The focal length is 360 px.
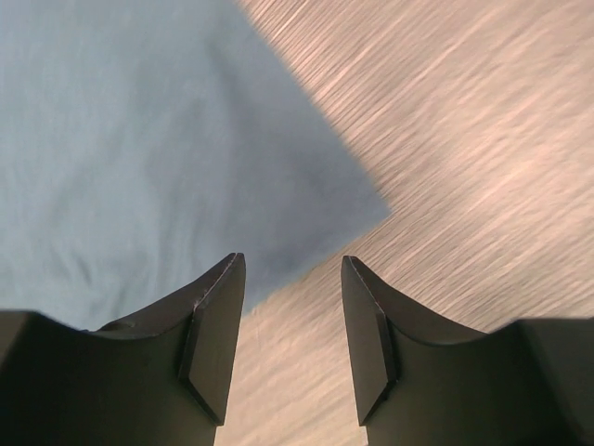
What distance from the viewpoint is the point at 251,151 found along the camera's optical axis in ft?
0.677

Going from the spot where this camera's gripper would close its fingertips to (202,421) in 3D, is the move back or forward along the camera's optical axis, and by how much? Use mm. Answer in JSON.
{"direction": "back", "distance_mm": 59}

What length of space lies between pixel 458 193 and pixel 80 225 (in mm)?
235

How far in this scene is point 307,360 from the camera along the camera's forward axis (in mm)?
224

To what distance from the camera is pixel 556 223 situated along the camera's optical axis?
18.1cm

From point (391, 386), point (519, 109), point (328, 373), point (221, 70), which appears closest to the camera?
point (391, 386)

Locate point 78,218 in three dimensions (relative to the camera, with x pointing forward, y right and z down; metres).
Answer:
(0.240, -0.146, -0.002)

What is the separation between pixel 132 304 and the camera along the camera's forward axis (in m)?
0.242

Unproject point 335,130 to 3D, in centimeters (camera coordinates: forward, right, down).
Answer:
(19.5, 2.0, -4.9)

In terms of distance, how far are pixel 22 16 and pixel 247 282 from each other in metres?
0.213

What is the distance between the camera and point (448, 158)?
0.186m

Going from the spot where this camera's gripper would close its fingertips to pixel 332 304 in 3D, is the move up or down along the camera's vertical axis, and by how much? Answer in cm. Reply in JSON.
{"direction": "down", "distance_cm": 3.0}

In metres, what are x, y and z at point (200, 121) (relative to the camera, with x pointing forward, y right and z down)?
(0.210, -0.056, -0.058)

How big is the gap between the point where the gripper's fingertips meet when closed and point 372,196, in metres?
0.072

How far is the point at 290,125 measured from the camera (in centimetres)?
19.9

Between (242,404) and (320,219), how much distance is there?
0.136m

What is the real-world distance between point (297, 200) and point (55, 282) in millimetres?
185

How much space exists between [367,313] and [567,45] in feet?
0.539

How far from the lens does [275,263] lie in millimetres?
215

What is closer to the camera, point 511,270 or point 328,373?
point 511,270

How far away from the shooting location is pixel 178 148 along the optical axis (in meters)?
0.215

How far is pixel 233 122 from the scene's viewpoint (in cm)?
20.6

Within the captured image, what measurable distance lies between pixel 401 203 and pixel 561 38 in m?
0.104

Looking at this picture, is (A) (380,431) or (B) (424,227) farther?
(B) (424,227)

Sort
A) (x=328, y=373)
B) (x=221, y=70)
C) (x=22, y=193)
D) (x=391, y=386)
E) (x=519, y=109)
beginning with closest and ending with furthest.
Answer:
(x=391, y=386) → (x=519, y=109) → (x=221, y=70) → (x=328, y=373) → (x=22, y=193)

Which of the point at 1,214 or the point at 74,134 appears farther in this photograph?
the point at 1,214

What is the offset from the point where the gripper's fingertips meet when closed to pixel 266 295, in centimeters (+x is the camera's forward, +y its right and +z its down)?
(7.1, -1.6, 2.6)
